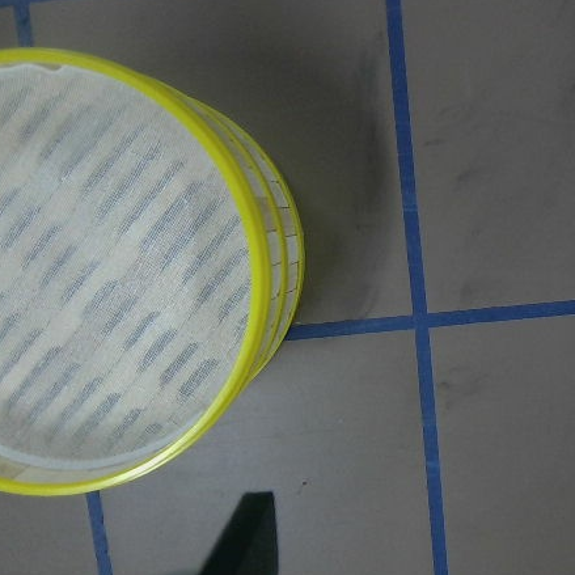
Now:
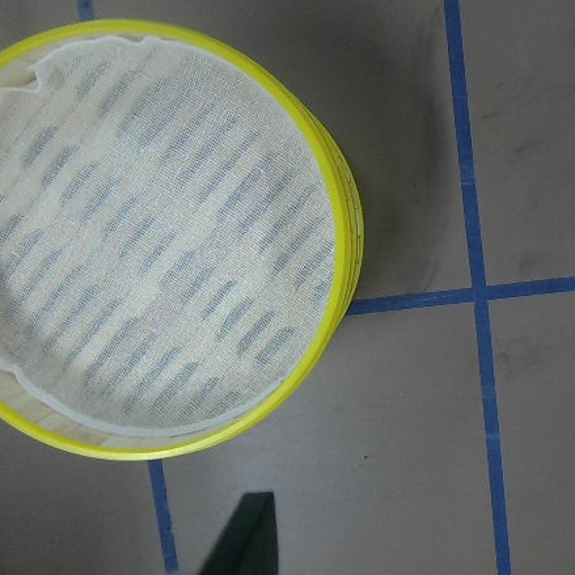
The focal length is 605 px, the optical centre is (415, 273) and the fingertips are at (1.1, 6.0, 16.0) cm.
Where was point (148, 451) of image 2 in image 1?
[61, 486]
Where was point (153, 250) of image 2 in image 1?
[75, 280]
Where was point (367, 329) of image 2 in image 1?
[306, 355]
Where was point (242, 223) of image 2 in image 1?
[166, 254]
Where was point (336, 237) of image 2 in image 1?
[253, 271]
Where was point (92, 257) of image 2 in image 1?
[13, 285]
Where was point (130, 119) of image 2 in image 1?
[52, 146]
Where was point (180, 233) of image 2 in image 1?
[102, 263]
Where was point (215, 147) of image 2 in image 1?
[138, 176]
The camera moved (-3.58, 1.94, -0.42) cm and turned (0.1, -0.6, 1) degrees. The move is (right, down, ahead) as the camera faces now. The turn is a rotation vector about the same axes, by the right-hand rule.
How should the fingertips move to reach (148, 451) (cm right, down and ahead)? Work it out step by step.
Match in image 1: (61, 486)
Lens distortion: small
Without the rotation = (61, 486) rotated by (-0.1, 0.6, -1) degrees = (73, 492)
Shift in x = 73 - 148 = -75 px
Pixels from centre = 73 - 415 = -342 px
Depth = (focal length * move right - pixels from centre * move ahead) / shift = (605 * (-3.58) - (-342) * (-0.42)) / (-75) = (-2165.9 - 143.64) / (-75) = -2309.54 / (-75) = 30.8 cm
Right of the camera = (x - centre x) * depth / focal length = (148 - 415) * 30.8 / 605 = -13.6 cm
Down from the camera = (y - centre y) * depth / focal length = (451 - 273) * 30.8 / 605 = 9.1 cm
From the fingertips = (right, down, depth) - fingertips = (-13.6, 9.1, 30.8) - (1.1, 6.0, 16.0) = (-14.7, 3.1, 14.8) cm
Between the fingers? no
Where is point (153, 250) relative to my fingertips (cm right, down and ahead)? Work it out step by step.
Match in image 1: (75, 280)
Lens distortion: small
Without the rotation = (75, 280) rotated by (-0.1, 0.6, -1) degrees = (83, 287)
Shift in x = 83 - 153 = -70 px
Pixels from centre = 83 - 415 = -332 px
Depth = (focal length * move right - pixels from centre * move ahead) / shift = (605 * (-3.58) - (-332) * (-0.42)) / (-70) = (-2165.9 - 139.44) / (-70) = -2305.34 / (-70) = 32.9 cm
Right of the camera = (x - centre x) * depth / focal length = (153 - 415) * 32.9 / 605 = -14.2 cm
Down from the camera = (y - centre y) * depth / focal length = (250 - 273) * 32.9 / 605 = -1.3 cm
From the fingertips = (right, down, depth) - fingertips = (-14.2, -1.3, 32.9) - (1.1, 6.0, 16.0) = (-15.3, -7.3, 16.9) cm
Between the fingers? no
